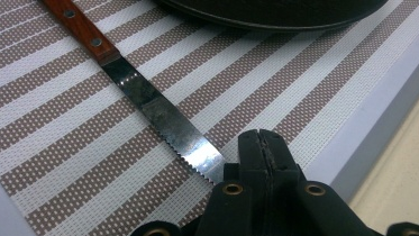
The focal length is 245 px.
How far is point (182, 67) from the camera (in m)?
0.141
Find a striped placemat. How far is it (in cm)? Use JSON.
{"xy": [66, 139], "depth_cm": 11.5}
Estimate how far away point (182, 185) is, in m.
0.111
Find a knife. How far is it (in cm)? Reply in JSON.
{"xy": [150, 106], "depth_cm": 12.3}
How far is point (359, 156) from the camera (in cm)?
12.6
